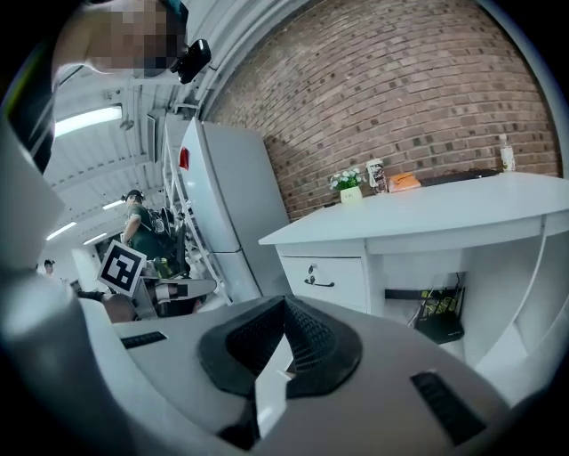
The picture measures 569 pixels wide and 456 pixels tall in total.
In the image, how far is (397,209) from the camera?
0.994 feet

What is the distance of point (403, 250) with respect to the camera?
0.25 metres

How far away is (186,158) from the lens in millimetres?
704

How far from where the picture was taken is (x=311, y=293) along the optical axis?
478 millimetres

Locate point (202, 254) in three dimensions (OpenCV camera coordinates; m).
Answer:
(-0.702, 0.222, 1.023)

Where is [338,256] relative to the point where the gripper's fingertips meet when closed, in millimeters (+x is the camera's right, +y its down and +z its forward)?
(154, 25, 248)

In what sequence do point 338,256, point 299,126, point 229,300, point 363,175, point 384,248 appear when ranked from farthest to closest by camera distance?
point 229,300, point 299,126, point 363,175, point 338,256, point 384,248

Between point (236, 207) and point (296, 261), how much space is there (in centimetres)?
47.3

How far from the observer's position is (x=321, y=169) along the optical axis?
32.53 inches

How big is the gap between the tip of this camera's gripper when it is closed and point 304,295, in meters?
0.47

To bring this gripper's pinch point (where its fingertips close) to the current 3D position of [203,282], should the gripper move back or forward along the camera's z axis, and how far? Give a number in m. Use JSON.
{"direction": "forward", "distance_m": 0.083}

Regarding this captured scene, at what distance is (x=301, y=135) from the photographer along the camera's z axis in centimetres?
81.7

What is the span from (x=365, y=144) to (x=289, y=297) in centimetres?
84.7

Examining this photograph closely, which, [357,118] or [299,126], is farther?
[299,126]

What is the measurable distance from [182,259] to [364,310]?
106.0 cm

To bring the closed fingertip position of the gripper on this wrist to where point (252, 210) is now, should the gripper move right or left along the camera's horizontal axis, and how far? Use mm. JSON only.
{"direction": "left", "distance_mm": 194}

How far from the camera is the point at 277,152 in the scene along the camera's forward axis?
0.98m

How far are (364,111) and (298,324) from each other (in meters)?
0.94

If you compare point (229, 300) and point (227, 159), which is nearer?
point (227, 159)

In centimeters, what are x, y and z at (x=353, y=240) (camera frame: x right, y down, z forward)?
(17.1, 3.2, 31.7)

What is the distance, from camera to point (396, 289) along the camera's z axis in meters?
0.70

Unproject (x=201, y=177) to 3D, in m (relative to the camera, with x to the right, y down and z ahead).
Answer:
(-0.478, -0.287, 0.669)

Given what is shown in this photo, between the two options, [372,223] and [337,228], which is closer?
[372,223]

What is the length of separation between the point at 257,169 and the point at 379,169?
29.25 inches

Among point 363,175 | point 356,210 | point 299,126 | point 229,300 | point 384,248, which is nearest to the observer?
point 384,248

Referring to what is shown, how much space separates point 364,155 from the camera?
63.5 cm

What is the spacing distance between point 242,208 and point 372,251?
0.68 meters
